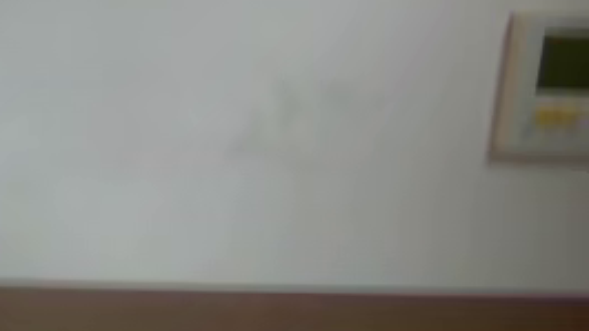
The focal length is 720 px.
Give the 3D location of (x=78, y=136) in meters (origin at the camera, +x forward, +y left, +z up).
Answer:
(0.605, 0.187, 0.025)

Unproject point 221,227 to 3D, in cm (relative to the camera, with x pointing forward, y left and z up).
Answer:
(65.8, 6.9, -5.6)

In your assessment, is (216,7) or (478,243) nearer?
(216,7)

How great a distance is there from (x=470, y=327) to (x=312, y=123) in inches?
8.57

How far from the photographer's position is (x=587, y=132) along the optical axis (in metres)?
0.694

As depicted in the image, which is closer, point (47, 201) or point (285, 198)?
point (47, 201)

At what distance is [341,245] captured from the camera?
687 mm

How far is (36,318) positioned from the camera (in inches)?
22.56

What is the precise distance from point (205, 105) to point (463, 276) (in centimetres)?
29.6

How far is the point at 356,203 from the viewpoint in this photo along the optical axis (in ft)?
2.222

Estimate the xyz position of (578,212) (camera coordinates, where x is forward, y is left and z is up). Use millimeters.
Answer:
(724, -256, -41)

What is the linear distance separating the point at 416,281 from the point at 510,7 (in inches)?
10.26

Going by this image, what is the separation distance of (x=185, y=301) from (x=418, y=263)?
222 millimetres

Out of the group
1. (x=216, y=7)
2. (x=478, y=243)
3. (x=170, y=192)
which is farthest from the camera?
(x=478, y=243)

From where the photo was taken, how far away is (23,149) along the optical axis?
0.597 meters

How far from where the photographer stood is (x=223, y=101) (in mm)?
623

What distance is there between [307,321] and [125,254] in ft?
0.560

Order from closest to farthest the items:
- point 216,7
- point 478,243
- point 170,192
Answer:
point 216,7 < point 170,192 < point 478,243

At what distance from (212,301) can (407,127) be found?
23.1 cm

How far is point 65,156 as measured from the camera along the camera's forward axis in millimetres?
607

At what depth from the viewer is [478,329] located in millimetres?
653

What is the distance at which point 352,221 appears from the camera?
26.84 inches

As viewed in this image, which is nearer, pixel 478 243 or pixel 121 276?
pixel 121 276
